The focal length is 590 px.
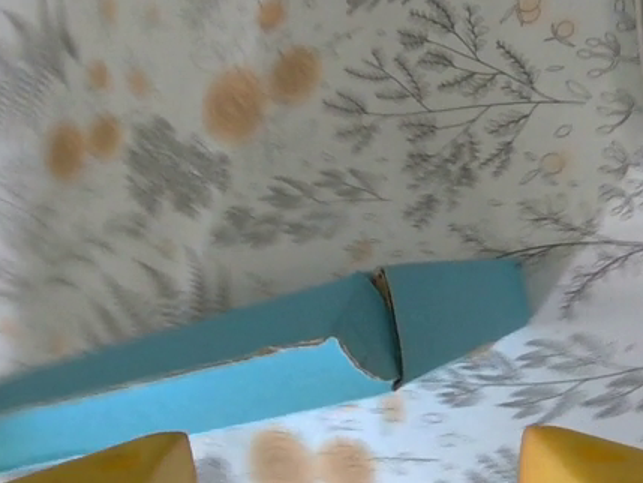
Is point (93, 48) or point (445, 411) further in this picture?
point (93, 48)

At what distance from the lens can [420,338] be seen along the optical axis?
0.463 feet

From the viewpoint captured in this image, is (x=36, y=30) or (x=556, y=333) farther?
(x=36, y=30)

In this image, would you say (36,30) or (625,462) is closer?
(625,462)

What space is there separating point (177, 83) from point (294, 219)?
116 millimetres

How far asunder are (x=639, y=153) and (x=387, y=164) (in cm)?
10.8

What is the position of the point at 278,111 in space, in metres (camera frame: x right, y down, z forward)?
(-0.023, -0.068, 0.308)

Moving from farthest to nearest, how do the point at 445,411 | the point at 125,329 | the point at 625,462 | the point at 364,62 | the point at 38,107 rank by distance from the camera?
the point at 38,107 > the point at 125,329 > the point at 364,62 > the point at 445,411 > the point at 625,462

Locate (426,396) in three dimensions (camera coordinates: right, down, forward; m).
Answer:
(0.048, 0.071, 0.266)

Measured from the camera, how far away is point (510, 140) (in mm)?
245

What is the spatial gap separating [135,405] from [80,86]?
292 millimetres

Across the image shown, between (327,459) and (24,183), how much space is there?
11.48 inches

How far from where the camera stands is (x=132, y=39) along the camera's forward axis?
365mm

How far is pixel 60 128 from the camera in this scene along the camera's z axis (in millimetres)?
402

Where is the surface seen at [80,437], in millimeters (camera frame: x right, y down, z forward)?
(-76, 61, 187)

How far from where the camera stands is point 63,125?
40.1cm

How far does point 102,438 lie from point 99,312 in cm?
21.5

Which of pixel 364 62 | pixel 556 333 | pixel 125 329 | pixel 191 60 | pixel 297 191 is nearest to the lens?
pixel 556 333

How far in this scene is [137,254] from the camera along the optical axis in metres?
0.364

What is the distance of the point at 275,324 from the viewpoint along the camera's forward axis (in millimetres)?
139

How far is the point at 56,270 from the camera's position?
0.406m

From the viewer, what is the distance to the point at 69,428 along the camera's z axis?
18.8 cm

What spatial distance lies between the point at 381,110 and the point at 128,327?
209mm
